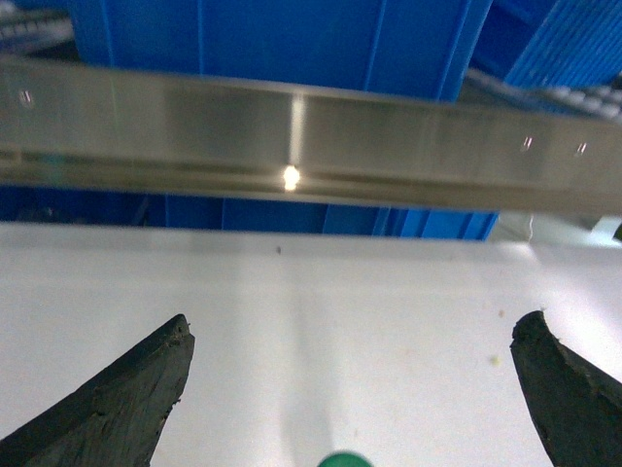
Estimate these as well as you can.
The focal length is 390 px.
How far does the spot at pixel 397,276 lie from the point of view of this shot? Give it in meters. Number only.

0.406

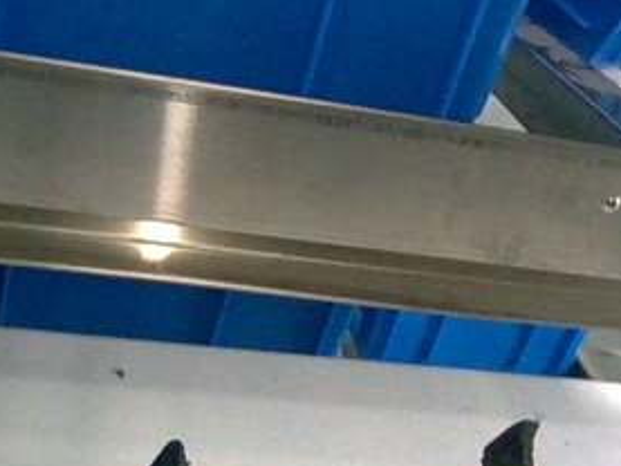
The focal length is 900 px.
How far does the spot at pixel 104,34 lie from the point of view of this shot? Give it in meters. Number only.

0.365

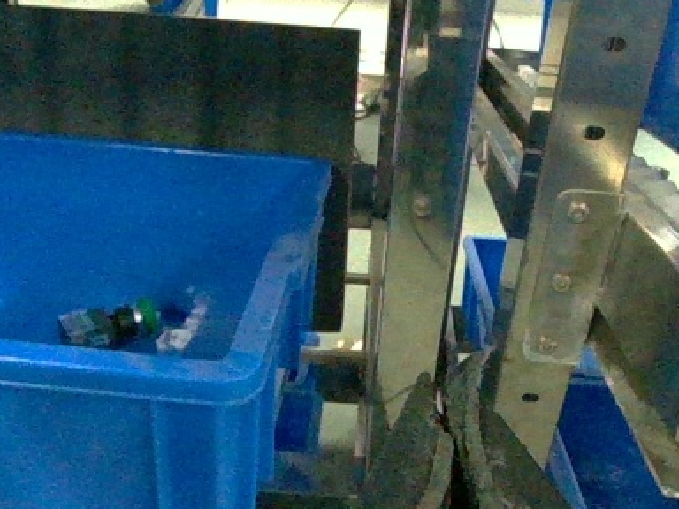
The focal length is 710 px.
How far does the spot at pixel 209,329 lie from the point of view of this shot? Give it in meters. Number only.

0.651

